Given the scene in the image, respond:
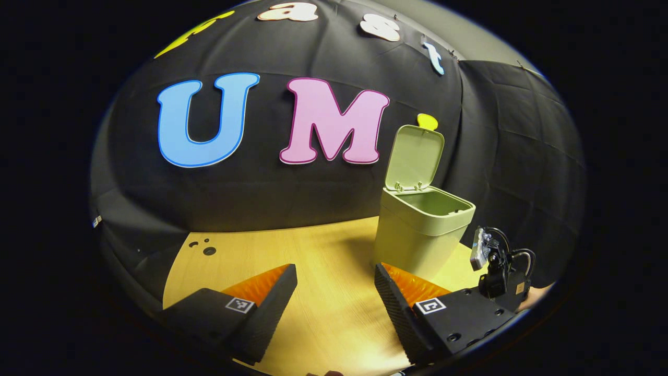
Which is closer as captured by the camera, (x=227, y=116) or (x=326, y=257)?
(x=227, y=116)

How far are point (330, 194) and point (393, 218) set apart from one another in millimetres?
289

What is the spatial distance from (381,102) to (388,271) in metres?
0.60

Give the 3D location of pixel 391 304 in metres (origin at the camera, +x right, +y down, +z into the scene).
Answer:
(0.039, 0.088, 0.086)

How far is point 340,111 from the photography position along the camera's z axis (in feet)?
1.54

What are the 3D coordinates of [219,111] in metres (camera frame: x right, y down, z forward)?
(-0.310, -0.247, 0.317)

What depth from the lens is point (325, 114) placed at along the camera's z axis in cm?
45.8

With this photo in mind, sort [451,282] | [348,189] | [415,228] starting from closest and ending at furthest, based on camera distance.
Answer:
[415,228], [451,282], [348,189]

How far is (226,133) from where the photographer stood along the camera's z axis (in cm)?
35.6

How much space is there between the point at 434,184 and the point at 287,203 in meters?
0.80

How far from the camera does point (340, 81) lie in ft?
1.39

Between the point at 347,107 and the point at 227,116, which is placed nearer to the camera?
the point at 227,116

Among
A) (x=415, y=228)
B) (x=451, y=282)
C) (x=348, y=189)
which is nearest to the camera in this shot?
(x=415, y=228)

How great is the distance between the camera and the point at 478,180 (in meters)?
0.75

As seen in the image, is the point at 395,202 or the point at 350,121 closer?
the point at 395,202

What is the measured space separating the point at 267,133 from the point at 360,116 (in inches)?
12.09

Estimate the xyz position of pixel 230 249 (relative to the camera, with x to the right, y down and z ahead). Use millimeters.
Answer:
(-366, 228, 474)

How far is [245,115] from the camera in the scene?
14.39 inches

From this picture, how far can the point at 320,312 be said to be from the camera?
0.984 feet

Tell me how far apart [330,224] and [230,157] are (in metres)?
0.49

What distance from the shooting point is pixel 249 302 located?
0.212ft

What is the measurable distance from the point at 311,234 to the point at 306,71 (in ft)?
2.14

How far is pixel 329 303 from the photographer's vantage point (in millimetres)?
328
